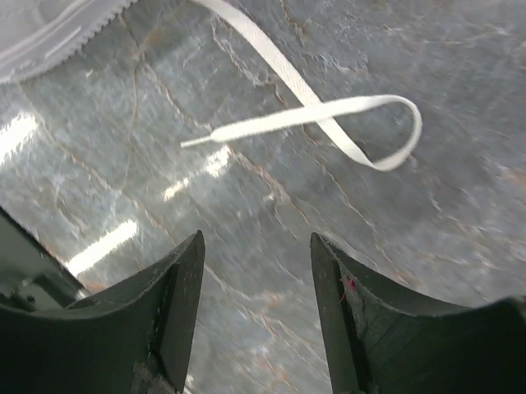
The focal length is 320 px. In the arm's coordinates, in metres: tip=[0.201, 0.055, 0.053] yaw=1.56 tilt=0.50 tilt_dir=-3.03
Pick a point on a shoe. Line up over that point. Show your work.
Shoe: at (43, 32)
Spot straight below the gripper: (262, 205)
Error right in the picture ≈ -0.085 m
Error up in the picture ≈ 0.089 m
Picture right, in the arm's axes = (cos(yaw), sin(yaw)) = (cos(1.56), sin(1.56)) = (0.011, 1.000)
Picture up, in the arm's axes = (-sin(yaw), cos(yaw)) = (-1.000, 0.011)
Move = error right × picture right + error up × picture up = -0.085 × (0.011, 1.000) + 0.089 × (-1.000, 0.011) = (-0.090, -0.084) m
Target = tip + move = (0.201, 0.055) + (-0.090, -0.084) = (0.111, -0.029) m
Distance to move = √((-0.090)² + (-0.084)²) = 0.123 m
Lined up already (within 0.02 m)? 0.123 ≥ 0.02, so no
